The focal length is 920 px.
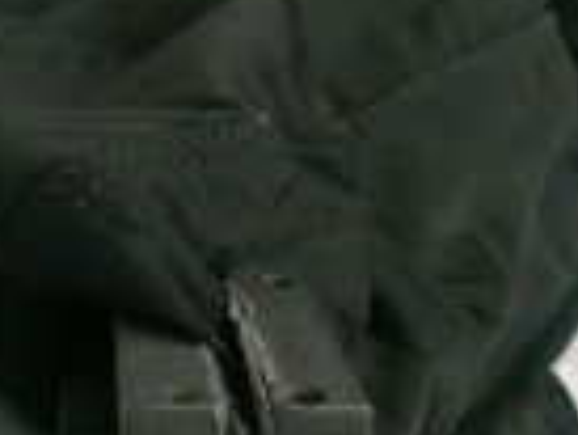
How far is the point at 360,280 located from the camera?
0.549 feet

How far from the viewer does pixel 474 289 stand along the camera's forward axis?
0.185m

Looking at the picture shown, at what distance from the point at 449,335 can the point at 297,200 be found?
39mm

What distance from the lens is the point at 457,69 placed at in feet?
0.631

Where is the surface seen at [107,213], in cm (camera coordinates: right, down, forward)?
(-2.1, 0.0, 10.5)

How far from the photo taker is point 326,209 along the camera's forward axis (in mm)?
169

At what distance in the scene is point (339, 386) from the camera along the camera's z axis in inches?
3.44

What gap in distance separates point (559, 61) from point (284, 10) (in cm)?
6.1

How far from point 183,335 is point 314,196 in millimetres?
68

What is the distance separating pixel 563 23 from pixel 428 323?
3.07 inches

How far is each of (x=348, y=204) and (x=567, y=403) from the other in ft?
0.441

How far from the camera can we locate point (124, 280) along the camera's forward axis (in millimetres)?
105

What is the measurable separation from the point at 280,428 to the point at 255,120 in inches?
3.46

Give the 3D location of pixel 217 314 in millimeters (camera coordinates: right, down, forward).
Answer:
(-9, 12, 110)

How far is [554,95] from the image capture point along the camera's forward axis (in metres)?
0.205

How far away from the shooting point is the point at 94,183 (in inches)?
4.13

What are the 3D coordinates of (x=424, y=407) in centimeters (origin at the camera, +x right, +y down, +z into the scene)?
(2.3, 3.4, 16.7)

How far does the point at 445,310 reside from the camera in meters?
0.178
